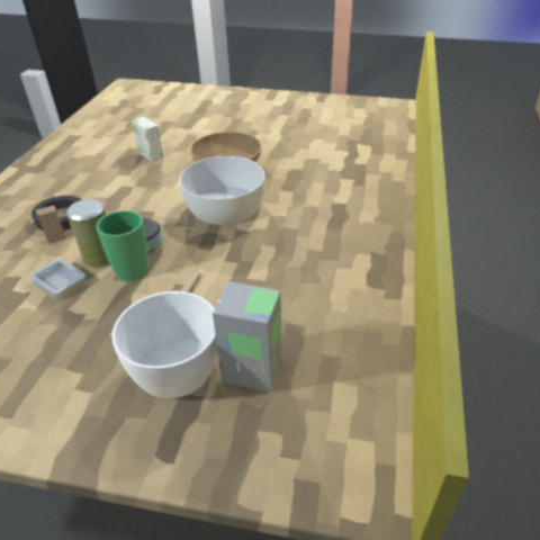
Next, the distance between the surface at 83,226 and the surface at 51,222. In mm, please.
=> 150
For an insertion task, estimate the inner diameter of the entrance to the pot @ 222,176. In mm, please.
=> 184
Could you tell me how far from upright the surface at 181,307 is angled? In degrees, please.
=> 6
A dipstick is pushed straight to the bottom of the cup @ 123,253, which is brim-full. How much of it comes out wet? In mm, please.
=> 109
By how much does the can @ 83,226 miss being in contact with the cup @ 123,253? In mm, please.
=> 9
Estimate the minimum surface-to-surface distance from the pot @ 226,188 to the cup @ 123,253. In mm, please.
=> 149
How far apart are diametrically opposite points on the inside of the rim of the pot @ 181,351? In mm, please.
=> 148
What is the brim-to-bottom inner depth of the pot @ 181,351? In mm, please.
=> 89
